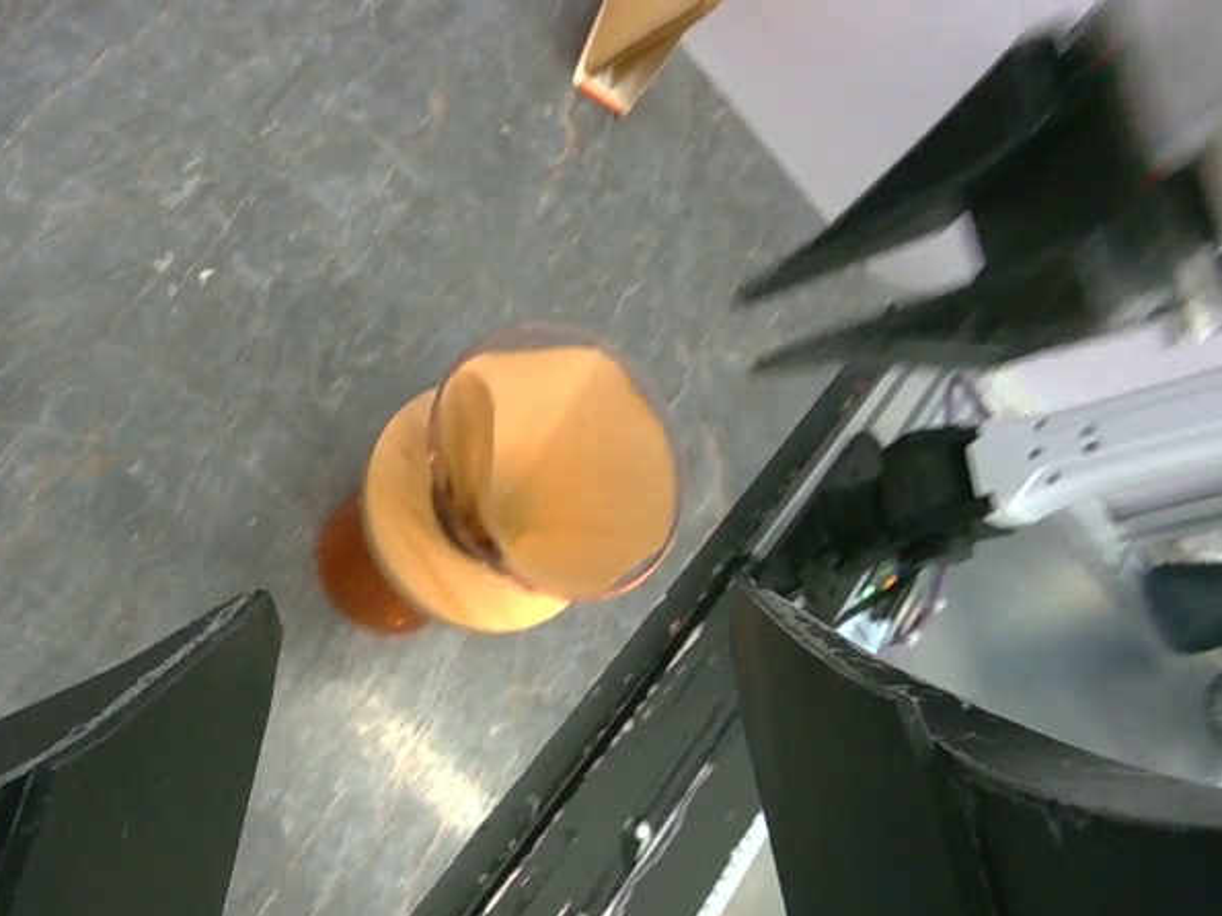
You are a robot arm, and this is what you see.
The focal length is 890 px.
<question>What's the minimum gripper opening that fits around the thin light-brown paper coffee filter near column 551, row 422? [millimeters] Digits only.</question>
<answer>93</answer>
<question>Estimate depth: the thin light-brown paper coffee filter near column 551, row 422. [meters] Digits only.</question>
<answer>0.396</answer>
